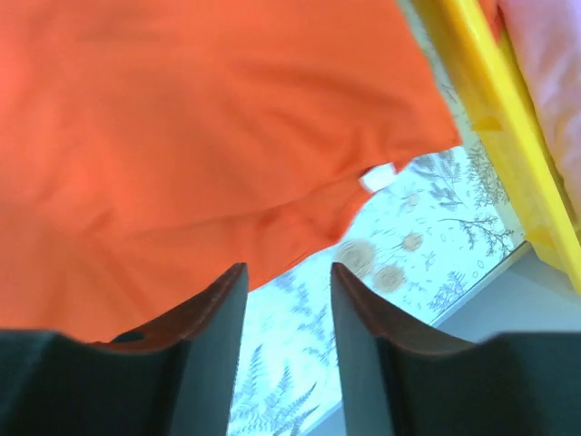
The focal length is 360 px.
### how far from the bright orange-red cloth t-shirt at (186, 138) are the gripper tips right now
Roughly 139 mm

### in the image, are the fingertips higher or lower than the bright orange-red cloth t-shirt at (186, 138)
Lower

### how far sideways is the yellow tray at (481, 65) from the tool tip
120 mm right

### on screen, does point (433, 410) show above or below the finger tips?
Below

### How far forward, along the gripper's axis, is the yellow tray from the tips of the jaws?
Roughly 136 mm

